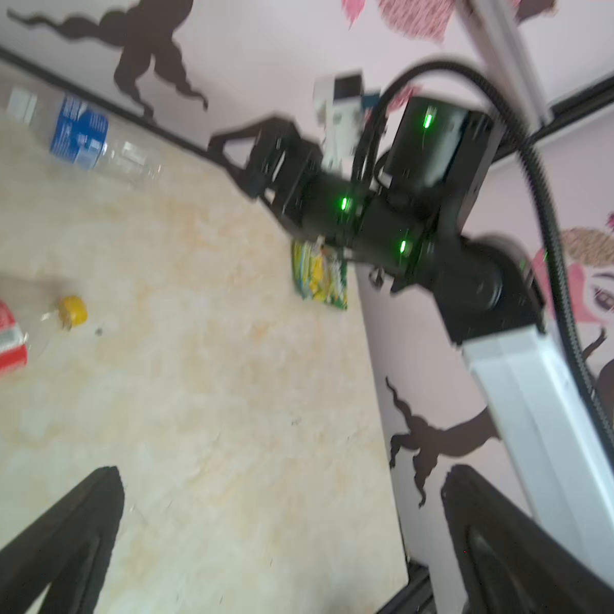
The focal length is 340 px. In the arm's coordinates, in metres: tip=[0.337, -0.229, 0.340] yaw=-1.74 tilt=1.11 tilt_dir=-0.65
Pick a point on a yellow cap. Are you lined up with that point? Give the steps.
Yellow cap: pixel (71, 305)
Spot straight below the gripper: (28, 478)
Error right in the picture ≈ -0.009 m, ignoring height (the point only appears right of the landing spot because of the viewpoint)
Error up in the picture ≈ 0.142 m
Picture right, in the arm's axes = (cos(yaw), sin(yaw)) = (cos(-1.74), sin(-1.74)) = (-0.168, -0.986)
Picture up, in the arm's axes = (-sin(yaw), cos(yaw)) = (0.986, -0.168)
Move = error right · picture right + error up · picture up = -0.009 · (-0.168, -0.986) + 0.142 · (0.986, -0.168) = (0.142, -0.015) m
New position = tip + move = (0.337, -0.229) + (0.142, -0.015) = (0.479, -0.244) m
Length of the move = √(0.142² + (-0.015)²) = 0.143 m
Lined up (within 0.02 m)? 0.143 ≥ 0.02, so no
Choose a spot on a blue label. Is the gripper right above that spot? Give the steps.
Blue label: pixel (78, 141)
Spot straight below the gripper: (28, 478)
Error right in the picture ≈ -0.045 m, ignoring height (the point only appears right of the landing spot because of the viewpoint)
Error up in the picture ≈ 0.313 m
Picture right, in the arm's axes = (cos(yaw), sin(yaw)) = (cos(-1.74), sin(-1.74)) = (-0.168, -0.986)
Picture up, in the arm's axes = (-sin(yaw), cos(yaw)) = (0.986, -0.168)
Move = error right · picture right + error up · picture up = -0.045 · (-0.168, -0.986) + 0.313 · (0.986, -0.168) = (0.316, -0.008) m
New position = tip + move = (0.337, -0.229) + (0.316, -0.008) = (0.653, -0.237) m
Length of the move = √(0.316² + (-0.008)²) = 0.316 m
Lined up (within 0.02 m)? 0.316 ≥ 0.02, so no
